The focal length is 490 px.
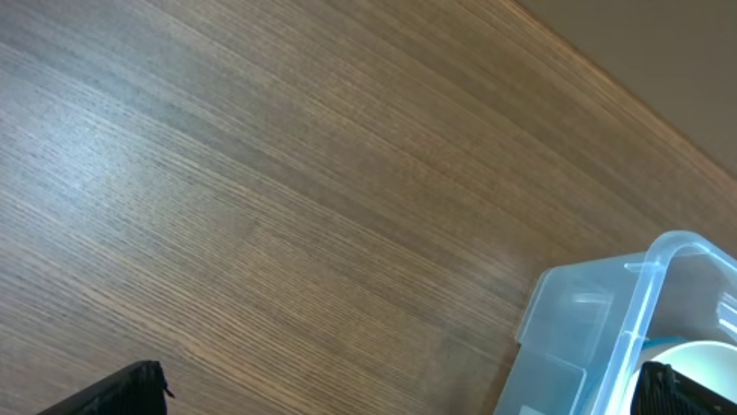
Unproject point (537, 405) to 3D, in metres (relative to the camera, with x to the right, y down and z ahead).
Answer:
(0.116, 0.135, 0.324)

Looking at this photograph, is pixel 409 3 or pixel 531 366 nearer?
pixel 531 366

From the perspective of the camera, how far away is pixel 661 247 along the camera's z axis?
0.266m

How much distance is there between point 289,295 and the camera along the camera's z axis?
1.138ft

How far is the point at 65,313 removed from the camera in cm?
31.5

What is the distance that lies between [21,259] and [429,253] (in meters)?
0.267

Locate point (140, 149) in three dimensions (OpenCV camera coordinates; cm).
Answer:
(-15.1, -3.9, 33.7)

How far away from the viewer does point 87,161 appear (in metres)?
0.329

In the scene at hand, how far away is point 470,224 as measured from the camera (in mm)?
386

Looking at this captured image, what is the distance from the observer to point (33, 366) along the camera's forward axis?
307mm

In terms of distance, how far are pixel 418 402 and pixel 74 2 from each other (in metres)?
0.367

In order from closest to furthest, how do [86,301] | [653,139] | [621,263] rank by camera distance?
[621,263], [86,301], [653,139]

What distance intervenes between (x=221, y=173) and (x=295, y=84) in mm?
85

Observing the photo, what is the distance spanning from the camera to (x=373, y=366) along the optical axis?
355 millimetres

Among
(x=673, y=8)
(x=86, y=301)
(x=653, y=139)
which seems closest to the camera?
(x=86, y=301)

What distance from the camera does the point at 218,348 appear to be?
13.08 inches

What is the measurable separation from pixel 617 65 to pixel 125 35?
1.298ft

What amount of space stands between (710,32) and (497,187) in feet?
0.632

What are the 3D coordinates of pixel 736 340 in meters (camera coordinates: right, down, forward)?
(0.263, 0.095, 0.327)

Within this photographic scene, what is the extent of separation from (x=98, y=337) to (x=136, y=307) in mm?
28

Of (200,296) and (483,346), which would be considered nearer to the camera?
(200,296)

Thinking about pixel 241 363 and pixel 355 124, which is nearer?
pixel 241 363

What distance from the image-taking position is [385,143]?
14.89 inches
